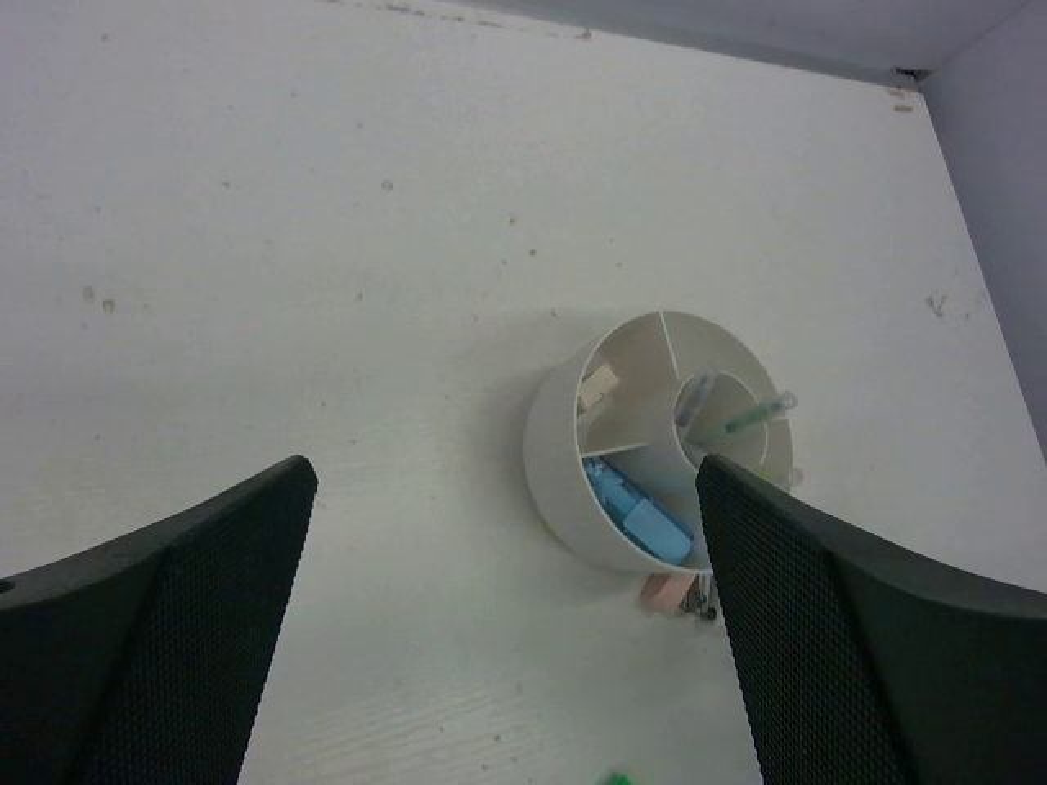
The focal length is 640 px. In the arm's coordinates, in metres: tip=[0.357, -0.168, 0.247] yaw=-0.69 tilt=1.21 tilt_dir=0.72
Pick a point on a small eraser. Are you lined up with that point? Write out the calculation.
Small eraser: pixel (597, 385)
Going straight down, the gripper lands at: (350, 572)
Offset right in the image ~ 0.113 m
Offset up in the image ~ 0.097 m
Image right, in the arm's axes = (cos(yaw), sin(yaw)) = (cos(-0.69), sin(-0.69)) = (0.771, -0.637)
Image up, in the arm's axes = (-sin(yaw), cos(yaw)) = (0.637, 0.771)
Move = offset right * image right + offset up * image up = 0.113 * (0.771, -0.637) + 0.097 * (0.637, 0.771) = (0.149, 0.003) m
Target = tip + move = (0.357, -0.168) + (0.149, 0.003) = (0.506, -0.165) m
Distance to move = sqrt(0.149**2 + 0.003**2) = 0.149 m
Lined up (within 0.02 m)? 0.149 >= 0.02, so no
